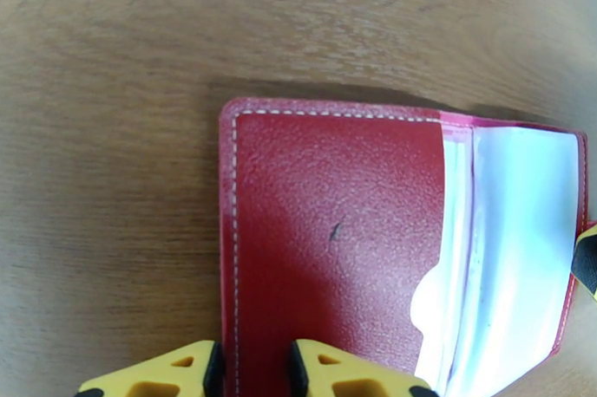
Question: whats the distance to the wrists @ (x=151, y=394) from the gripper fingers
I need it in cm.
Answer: 3.5 cm

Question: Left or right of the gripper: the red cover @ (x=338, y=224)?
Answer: Right

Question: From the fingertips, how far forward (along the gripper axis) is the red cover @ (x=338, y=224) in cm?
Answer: 1.4 cm

